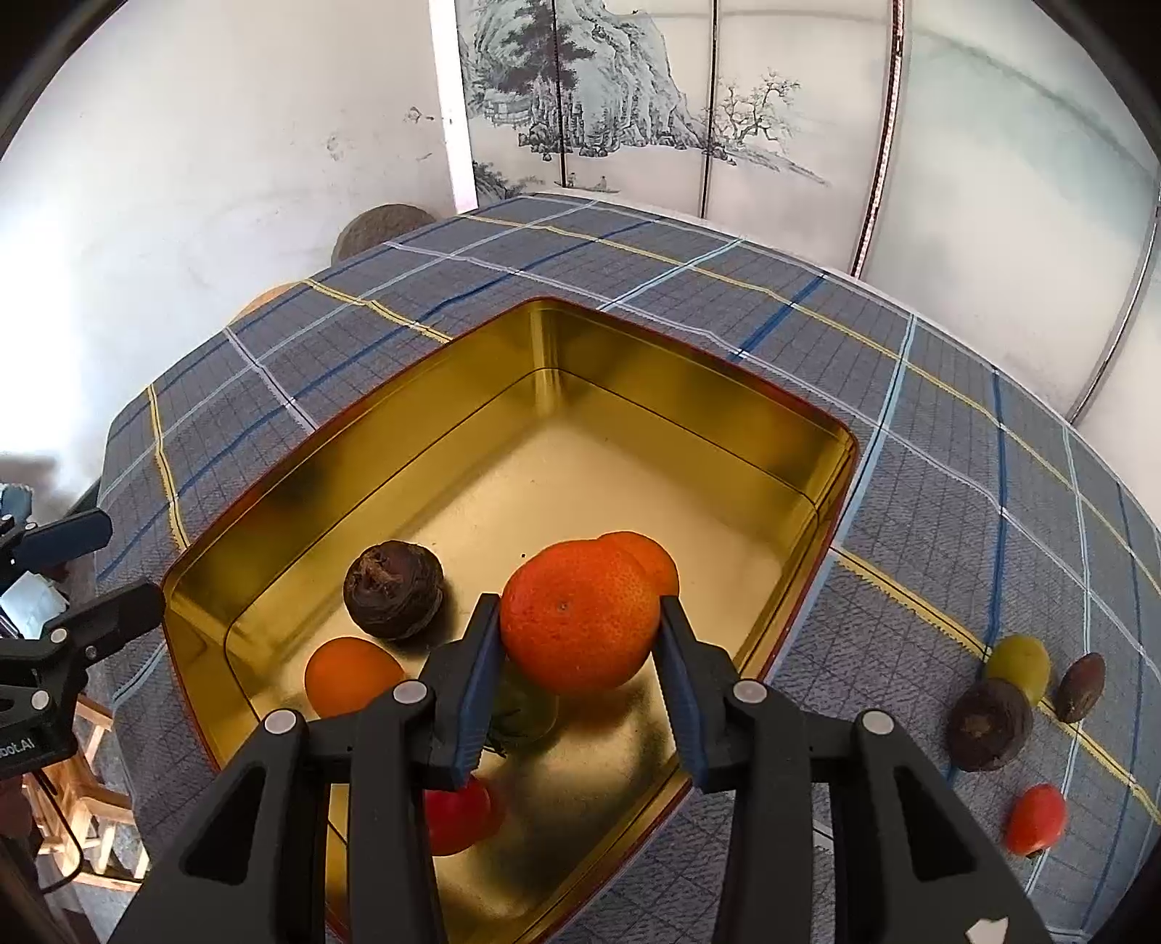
### Suppose someone mistakenly exchanged the positions of the orange at (578, 608) and the dark fruit at (392, 588). Would the dark fruit at (392, 588) end up on the left or right of the orange at (578, 608) from this camera's view?
right

### After turning the image 90 degrees clockwise, is the orange at (578, 608) above or below the dark fruit at (392, 588)?
below

